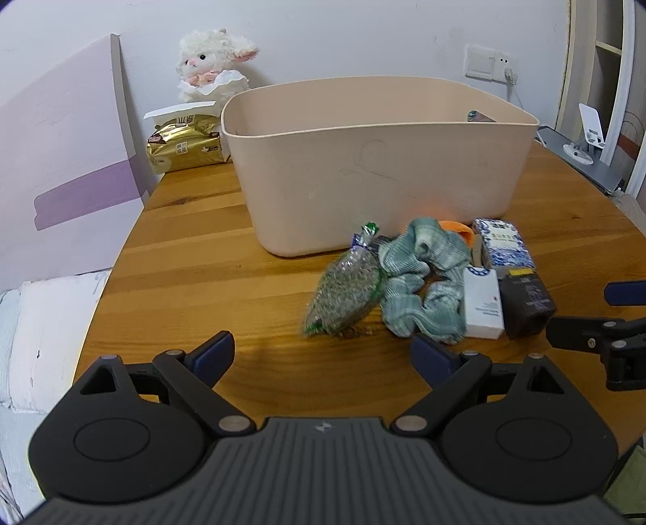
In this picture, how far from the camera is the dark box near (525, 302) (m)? ~0.18 meters
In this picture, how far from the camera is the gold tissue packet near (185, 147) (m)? ~0.41 meters
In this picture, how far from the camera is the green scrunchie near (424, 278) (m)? ~0.22 meters
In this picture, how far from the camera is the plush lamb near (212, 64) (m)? ~0.43 meters
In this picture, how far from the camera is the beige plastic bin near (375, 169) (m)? ~0.21 meters
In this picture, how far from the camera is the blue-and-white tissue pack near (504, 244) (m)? ~0.24 meters
